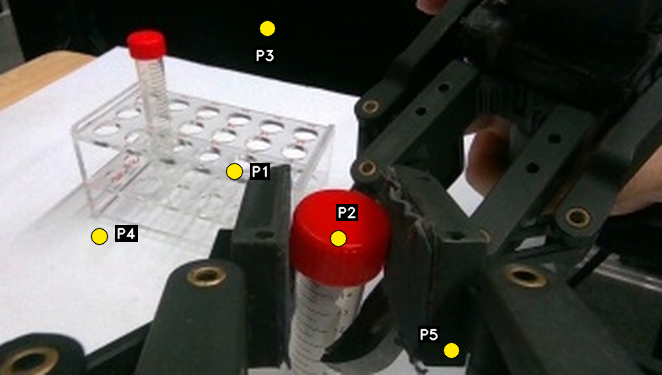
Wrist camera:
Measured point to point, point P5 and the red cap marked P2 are 2.8 cm apart.
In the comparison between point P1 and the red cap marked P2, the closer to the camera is the red cap marked P2.
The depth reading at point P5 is 8.0 cm.
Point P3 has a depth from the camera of 105.7 cm.
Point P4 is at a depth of 30.4 cm.
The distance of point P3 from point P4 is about 85.5 cm.
